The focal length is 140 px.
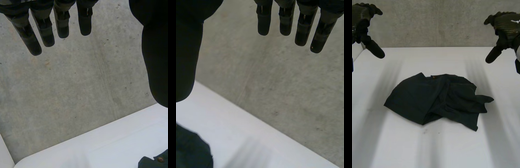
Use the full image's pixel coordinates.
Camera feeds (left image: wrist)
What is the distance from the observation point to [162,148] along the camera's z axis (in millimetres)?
486

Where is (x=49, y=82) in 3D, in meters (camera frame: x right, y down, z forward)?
(-0.169, -0.008, 0.677)

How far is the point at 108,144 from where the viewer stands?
581 millimetres

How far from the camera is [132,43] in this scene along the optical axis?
723mm

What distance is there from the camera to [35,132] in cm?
69.2

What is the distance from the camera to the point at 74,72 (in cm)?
69.2

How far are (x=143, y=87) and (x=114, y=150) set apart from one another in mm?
393

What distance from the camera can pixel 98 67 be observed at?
708 mm

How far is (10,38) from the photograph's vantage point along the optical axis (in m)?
0.631

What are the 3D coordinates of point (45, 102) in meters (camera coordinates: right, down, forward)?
(-0.190, 0.089, 0.684)

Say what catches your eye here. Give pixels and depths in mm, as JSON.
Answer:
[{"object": "small brown button", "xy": [159, 158], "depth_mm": 380}]

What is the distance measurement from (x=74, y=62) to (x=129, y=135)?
42.6 centimetres

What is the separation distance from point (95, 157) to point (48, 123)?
0.293 m

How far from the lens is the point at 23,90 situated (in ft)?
2.172

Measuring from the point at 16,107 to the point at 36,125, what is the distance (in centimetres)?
12.9
